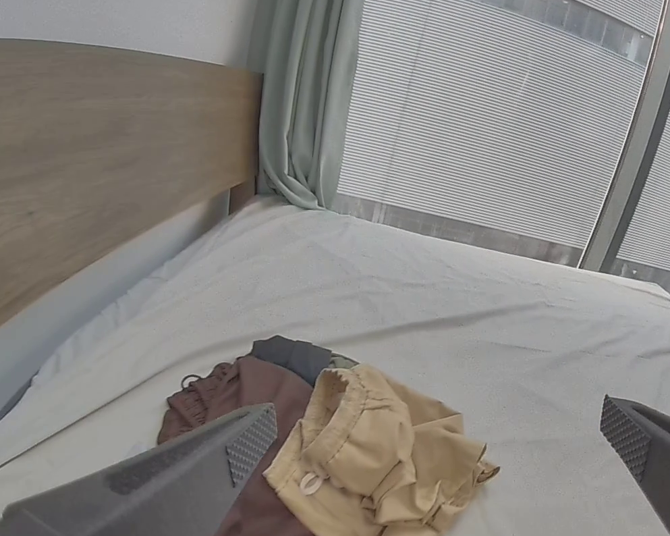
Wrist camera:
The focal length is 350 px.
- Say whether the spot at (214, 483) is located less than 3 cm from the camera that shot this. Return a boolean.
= false
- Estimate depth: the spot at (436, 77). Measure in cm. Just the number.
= 125.2
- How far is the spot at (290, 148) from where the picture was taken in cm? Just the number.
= 128.0
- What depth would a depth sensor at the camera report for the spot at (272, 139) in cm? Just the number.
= 123.8
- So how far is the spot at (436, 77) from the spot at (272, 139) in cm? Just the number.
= 69.8
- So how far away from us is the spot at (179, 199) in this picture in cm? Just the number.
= 93.0
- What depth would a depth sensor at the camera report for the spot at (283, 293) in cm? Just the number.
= 85.0
